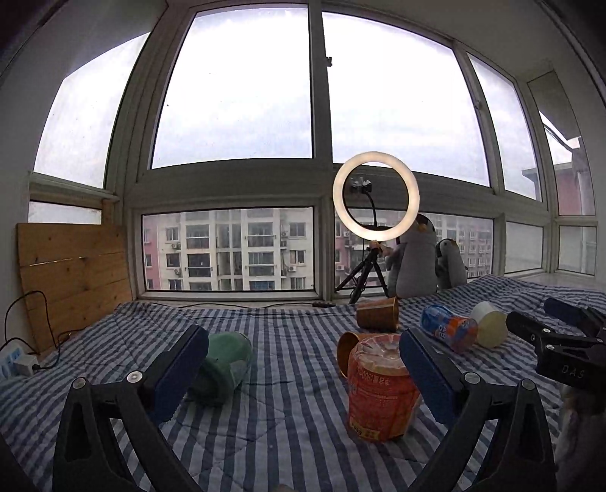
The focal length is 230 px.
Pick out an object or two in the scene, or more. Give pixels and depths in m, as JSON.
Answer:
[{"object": "striped bed", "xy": [287, 427], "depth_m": 0.202}]

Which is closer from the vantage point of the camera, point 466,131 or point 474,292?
point 474,292

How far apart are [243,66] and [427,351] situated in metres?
1.014

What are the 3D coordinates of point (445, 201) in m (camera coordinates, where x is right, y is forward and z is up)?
(0.554, 0.772, 0.222)

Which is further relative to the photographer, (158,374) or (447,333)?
(447,333)

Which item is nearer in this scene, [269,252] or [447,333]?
[447,333]

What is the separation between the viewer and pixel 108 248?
53.8 cm

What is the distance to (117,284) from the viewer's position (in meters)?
0.576

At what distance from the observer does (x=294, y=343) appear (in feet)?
1.391

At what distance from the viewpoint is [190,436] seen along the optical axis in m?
0.167

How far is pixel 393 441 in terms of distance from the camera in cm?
16.7

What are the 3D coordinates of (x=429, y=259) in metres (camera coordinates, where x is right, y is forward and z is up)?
(0.415, 0.694, -0.003)

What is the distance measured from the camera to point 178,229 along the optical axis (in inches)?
28.74

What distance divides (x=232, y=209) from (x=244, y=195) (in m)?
0.083

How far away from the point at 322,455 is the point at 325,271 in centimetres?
61.3

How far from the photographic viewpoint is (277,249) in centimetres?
77.8

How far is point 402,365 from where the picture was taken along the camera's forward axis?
0.546 ft

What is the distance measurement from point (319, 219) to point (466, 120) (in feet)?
3.138
